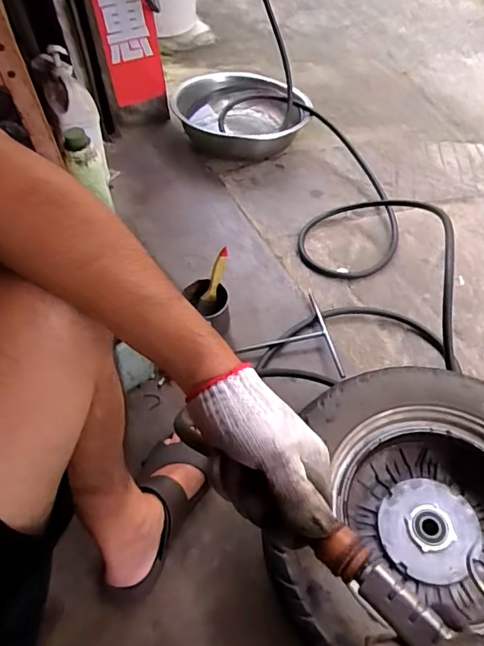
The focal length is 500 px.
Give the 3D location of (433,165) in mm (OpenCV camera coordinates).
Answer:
(535, -441, 1387)

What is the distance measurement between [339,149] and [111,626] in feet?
3.96

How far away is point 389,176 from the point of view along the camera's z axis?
1.30 metres

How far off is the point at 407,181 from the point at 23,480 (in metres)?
1.20

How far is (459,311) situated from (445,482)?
446 mm

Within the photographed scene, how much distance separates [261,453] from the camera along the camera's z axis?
1.008 feet

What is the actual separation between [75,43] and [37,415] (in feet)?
3.60

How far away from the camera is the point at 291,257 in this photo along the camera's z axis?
106.4 cm

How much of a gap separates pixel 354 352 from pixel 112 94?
2.986ft

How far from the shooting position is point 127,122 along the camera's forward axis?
132.5 cm

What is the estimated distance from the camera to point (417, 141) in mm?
1537

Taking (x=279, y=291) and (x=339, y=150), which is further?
(x=339, y=150)

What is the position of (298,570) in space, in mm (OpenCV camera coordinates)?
(60, 267, 534)

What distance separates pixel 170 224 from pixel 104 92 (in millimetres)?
449

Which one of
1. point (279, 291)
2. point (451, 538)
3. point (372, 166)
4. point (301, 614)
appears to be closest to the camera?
point (301, 614)

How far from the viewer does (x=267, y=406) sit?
1.064 ft

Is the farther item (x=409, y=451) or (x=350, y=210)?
(x=350, y=210)

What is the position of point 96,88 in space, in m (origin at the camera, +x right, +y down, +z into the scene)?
(-0.367, -0.593, 1.253)

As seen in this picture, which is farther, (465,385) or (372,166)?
(372,166)

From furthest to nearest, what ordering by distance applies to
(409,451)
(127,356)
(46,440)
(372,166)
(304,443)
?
(372,166)
(127,356)
(409,451)
(46,440)
(304,443)

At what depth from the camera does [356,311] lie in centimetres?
96.7

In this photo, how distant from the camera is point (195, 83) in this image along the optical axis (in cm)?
137.1

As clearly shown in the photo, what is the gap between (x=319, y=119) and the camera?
1357 mm
